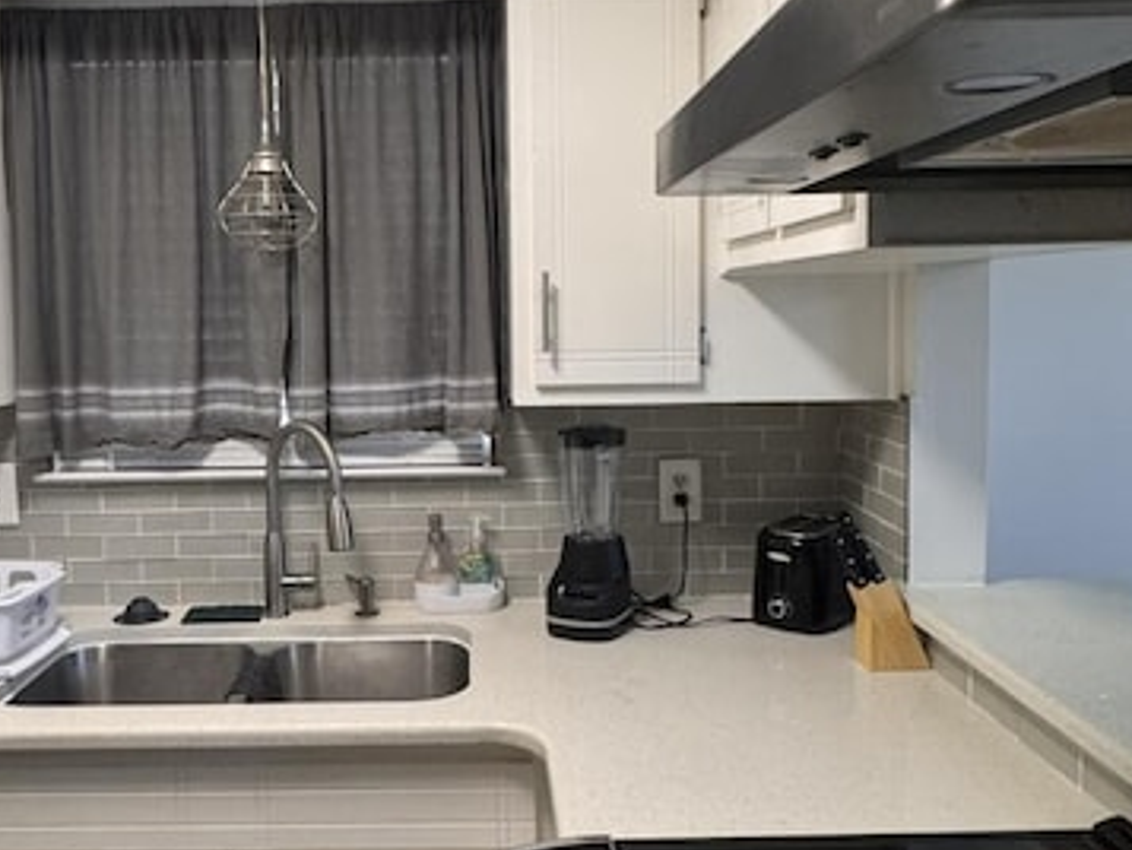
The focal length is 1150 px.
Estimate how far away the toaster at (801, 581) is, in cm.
210.5
